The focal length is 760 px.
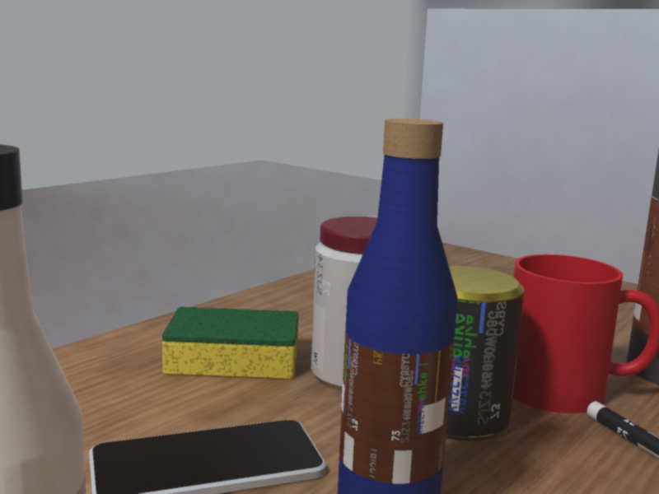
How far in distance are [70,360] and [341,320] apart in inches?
9.42

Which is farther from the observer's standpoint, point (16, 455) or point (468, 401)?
point (468, 401)

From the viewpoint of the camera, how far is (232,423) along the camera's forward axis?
549mm

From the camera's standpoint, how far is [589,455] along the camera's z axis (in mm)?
525

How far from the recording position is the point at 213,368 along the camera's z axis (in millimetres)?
621

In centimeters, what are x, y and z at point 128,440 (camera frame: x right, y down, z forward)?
(-13.4, 12.8, 50.4)

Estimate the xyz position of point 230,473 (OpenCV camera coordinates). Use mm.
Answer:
(-62, 140, 471)

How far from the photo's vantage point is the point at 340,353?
23.50 inches

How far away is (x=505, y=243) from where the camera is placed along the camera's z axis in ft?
3.402

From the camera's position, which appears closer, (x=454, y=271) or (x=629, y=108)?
(x=454, y=271)

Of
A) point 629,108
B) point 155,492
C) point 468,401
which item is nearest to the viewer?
point 155,492

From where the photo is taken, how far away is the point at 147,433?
0.530 m

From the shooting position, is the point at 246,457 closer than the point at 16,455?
No

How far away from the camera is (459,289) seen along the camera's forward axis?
0.517 m

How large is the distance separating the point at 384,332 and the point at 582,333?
244 mm

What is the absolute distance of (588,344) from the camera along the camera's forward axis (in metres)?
0.573

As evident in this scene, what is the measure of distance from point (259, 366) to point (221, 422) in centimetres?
8.0

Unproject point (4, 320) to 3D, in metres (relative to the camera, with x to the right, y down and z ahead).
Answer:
(-0.101, 0.023, 0.236)

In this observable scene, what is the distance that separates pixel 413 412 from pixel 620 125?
0.643 metres

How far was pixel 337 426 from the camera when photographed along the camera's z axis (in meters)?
0.551

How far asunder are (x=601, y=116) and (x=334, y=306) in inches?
20.18

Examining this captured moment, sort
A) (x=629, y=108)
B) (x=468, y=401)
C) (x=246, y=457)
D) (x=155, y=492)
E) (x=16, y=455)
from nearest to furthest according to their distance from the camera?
(x=16, y=455) → (x=155, y=492) → (x=246, y=457) → (x=468, y=401) → (x=629, y=108)

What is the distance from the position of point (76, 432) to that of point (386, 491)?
20.6 centimetres
